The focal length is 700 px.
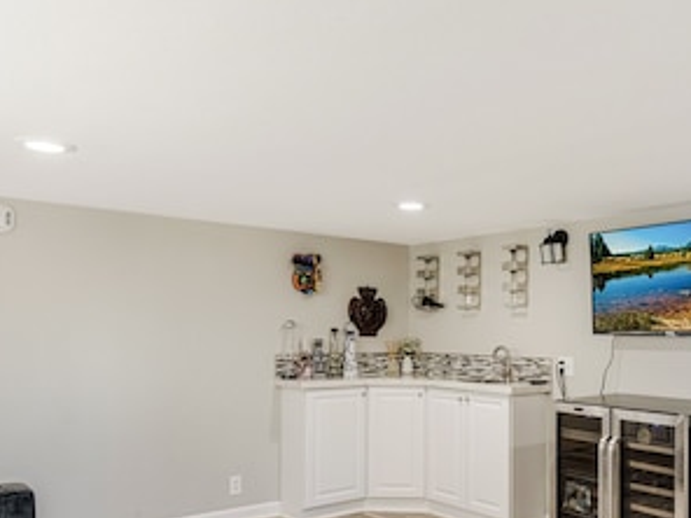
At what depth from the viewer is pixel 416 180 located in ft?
11.3

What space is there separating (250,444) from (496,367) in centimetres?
182

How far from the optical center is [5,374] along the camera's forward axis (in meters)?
4.27

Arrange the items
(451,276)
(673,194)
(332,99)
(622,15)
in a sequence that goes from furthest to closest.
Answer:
(451,276)
(673,194)
(332,99)
(622,15)

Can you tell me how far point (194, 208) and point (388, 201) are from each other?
124cm

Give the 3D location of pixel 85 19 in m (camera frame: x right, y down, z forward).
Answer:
(-0.59, -0.55, 1.85)

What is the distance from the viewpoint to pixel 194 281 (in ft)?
16.0

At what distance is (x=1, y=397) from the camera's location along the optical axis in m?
4.25

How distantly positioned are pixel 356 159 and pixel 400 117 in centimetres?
63

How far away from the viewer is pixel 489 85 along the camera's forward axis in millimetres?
2099

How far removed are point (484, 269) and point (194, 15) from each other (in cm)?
372

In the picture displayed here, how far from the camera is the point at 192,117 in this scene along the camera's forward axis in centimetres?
260

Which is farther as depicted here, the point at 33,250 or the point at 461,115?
the point at 33,250

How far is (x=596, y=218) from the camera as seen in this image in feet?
14.1

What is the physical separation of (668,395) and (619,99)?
229 centimetres

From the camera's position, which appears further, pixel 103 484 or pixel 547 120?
pixel 103 484

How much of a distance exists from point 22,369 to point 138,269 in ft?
2.85

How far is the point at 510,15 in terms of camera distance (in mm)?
1642

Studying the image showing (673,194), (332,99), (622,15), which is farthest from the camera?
(673,194)

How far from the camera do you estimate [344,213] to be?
445 cm

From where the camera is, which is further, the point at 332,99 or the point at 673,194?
the point at 673,194

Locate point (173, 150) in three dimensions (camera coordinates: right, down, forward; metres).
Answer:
(-0.67, -0.43, 3.08)

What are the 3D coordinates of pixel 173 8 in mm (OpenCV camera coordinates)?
(-371, -561, 1750)
